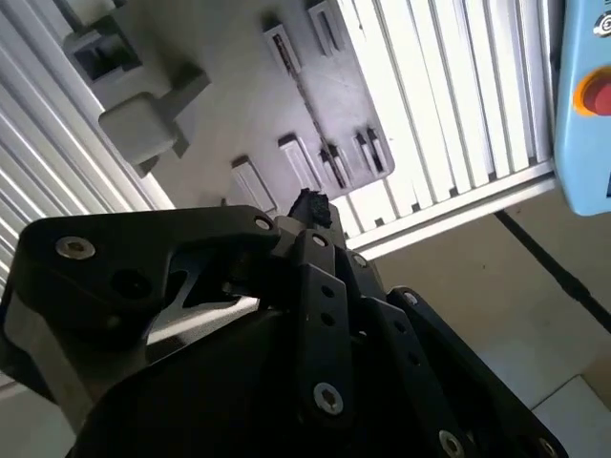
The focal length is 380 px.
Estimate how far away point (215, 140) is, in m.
0.33
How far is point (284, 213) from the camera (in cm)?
37.1
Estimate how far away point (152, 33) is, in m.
0.29
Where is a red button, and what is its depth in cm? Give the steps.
Location: (595, 105)
Edge pixels: (597, 75), (597, 114)
Span in pixels = 114 - 75 = 39 px
Real span ~ 2.9 cm
Distance = focal length * real span / span in pixels = 380 * 2.9 / 39 = 28.3 cm
